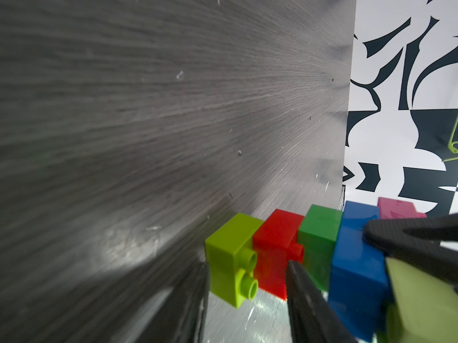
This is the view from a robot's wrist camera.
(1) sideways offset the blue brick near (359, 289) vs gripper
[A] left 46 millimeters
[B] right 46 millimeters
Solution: [B]
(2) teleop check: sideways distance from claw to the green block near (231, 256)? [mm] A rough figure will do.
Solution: left 5 millimeters
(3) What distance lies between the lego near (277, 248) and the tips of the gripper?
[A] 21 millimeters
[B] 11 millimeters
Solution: [A]
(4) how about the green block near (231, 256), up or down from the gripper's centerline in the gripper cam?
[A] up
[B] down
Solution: [A]
